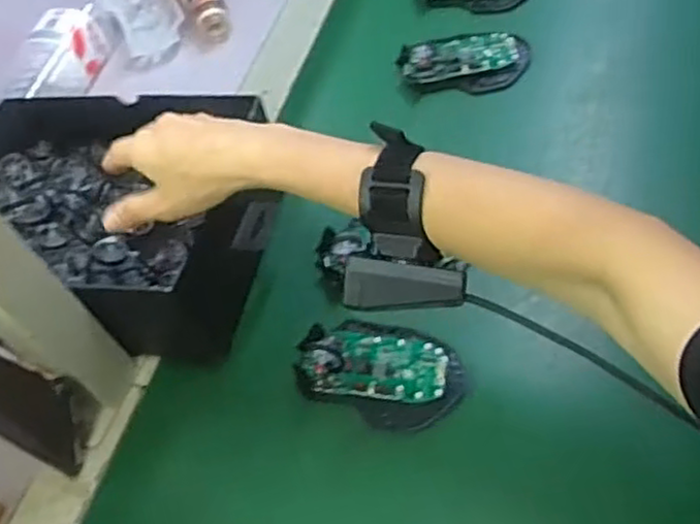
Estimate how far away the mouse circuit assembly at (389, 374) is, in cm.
50.9
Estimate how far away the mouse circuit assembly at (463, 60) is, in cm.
67.3
